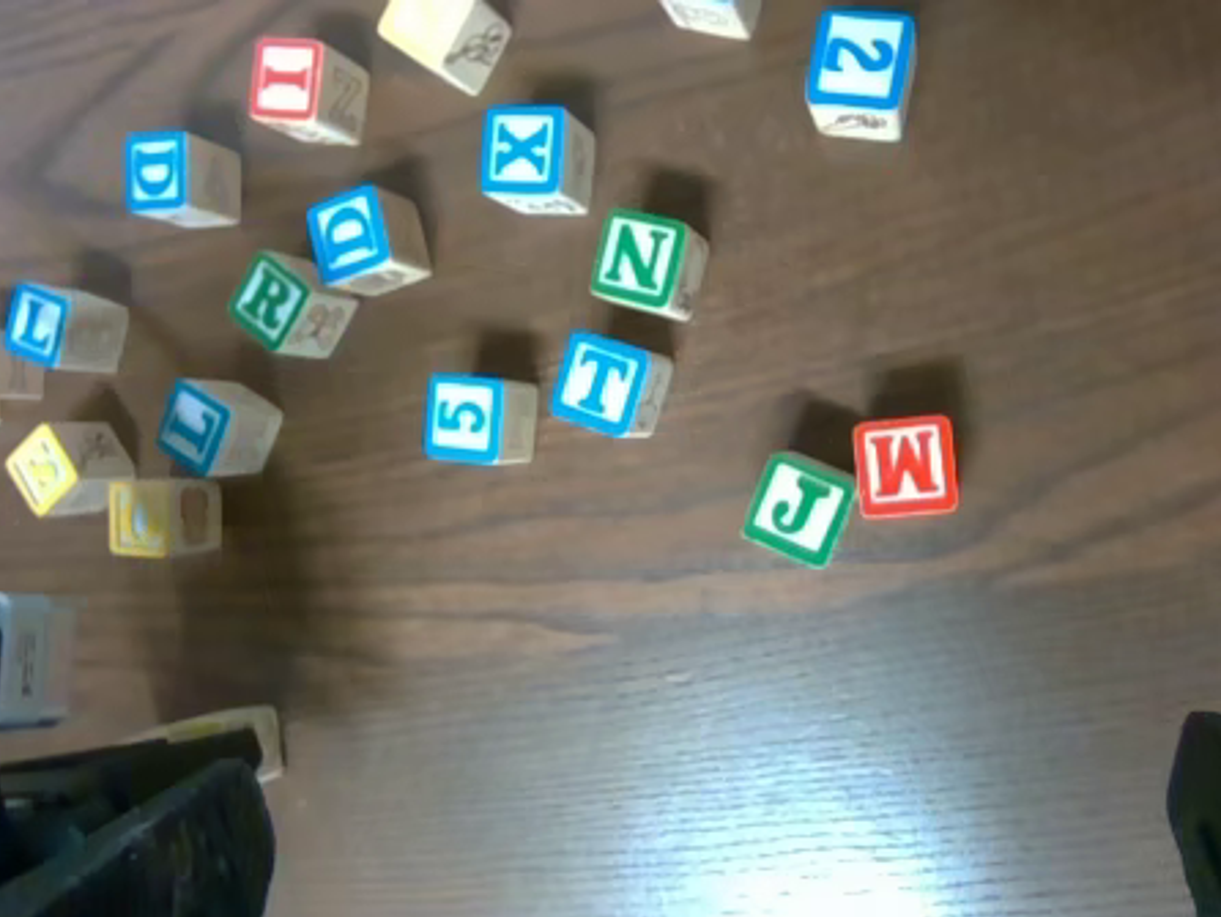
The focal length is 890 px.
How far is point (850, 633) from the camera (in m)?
0.317
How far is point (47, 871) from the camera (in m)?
0.071
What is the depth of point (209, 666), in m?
0.394
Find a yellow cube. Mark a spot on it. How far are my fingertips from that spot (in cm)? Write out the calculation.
Where the fingertips would meet: pixel (689, 813), depth ≈ 9.5 cm
Yellow cube: pixel (162, 507), depth ≈ 36.0 cm
Forward = object depth − fingertip depth = 36.0 − 9.5 = 26.5 cm
Right of the fingertips ≈ -21.5 cm
Down from the fingertips ≈ -2.7 cm
Total distance = √(forward² + right² + down²) = √(26.5² + (-21.5)² + (-2.7)²) = 34.2 cm
